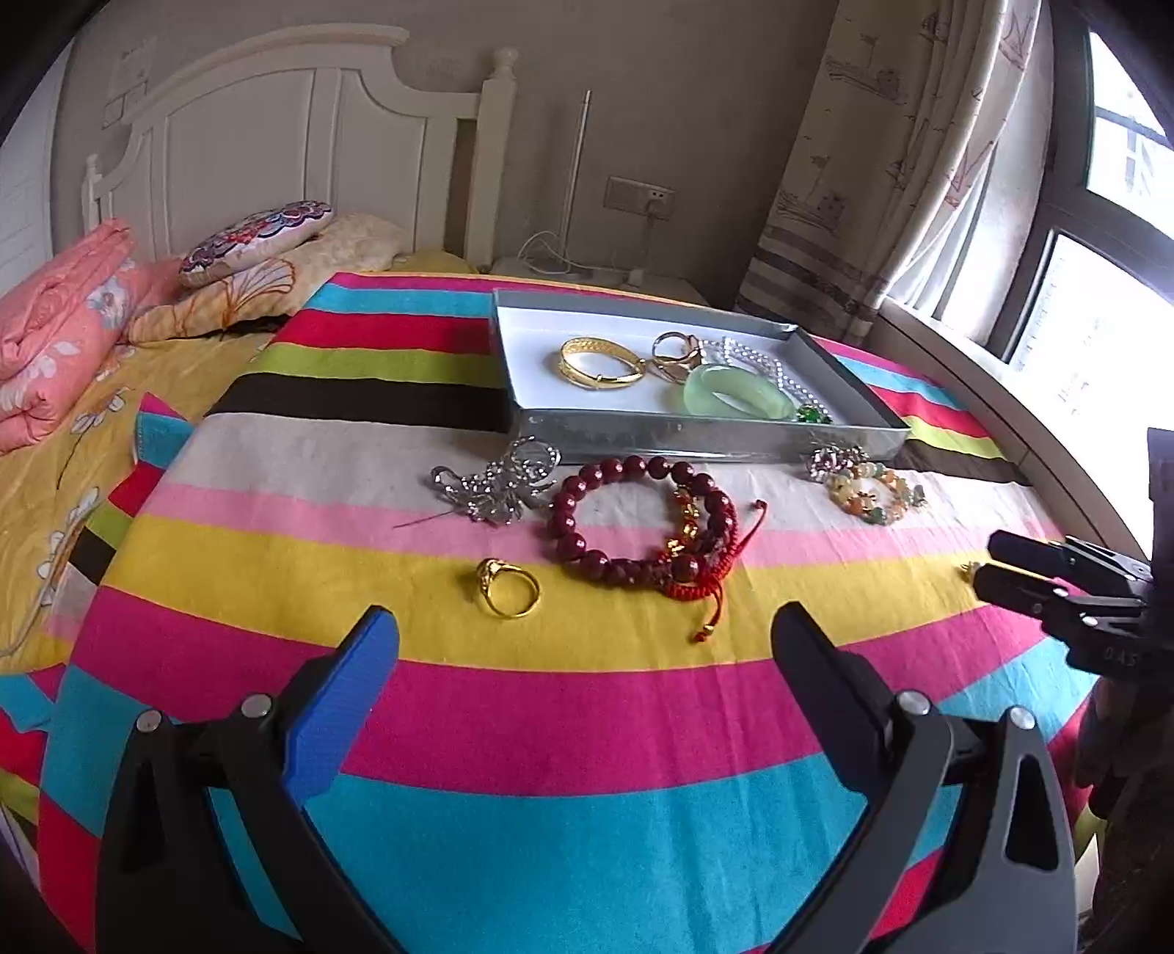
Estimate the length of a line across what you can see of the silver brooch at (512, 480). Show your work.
Actual size: about 5.0 cm
Edges: (450, 502), (558, 465)
Apparent size = sqrt((558 - 450)^2 + (502 - 465)^2) = 114 px
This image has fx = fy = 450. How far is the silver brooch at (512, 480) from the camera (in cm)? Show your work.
Depth = focal length * actual size / apparent size = 450 * 5.0 / 114 = 19.7 cm
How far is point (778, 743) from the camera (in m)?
0.132
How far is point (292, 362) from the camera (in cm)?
25.8
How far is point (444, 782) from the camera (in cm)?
10.8
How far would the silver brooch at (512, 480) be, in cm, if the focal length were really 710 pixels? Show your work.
Depth = focal length * actual size / apparent size = 710 * 5.0 / 114 = 31.1 cm
